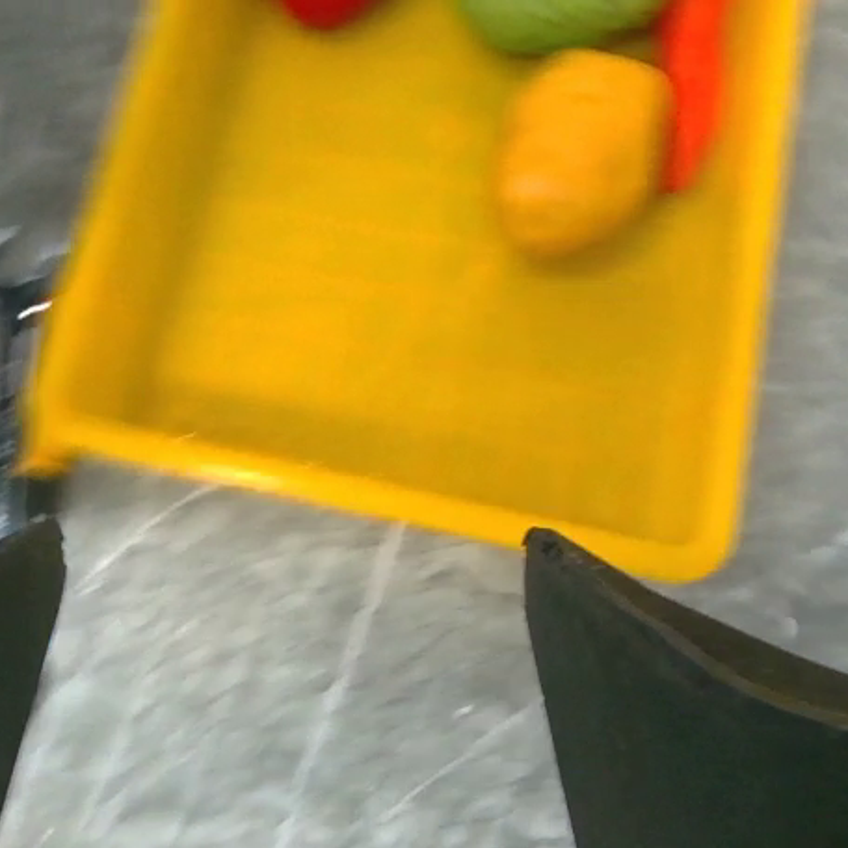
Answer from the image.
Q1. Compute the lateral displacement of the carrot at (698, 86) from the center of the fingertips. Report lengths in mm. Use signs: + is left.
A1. -159

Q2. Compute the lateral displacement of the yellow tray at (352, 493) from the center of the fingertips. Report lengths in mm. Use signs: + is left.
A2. -17

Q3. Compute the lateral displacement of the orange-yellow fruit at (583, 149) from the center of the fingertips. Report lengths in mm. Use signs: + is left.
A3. -103

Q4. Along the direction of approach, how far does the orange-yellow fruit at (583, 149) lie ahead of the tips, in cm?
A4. 19.4

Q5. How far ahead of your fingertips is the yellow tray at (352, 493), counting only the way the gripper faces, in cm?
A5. 8.2

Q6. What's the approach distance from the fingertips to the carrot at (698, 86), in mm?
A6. 239

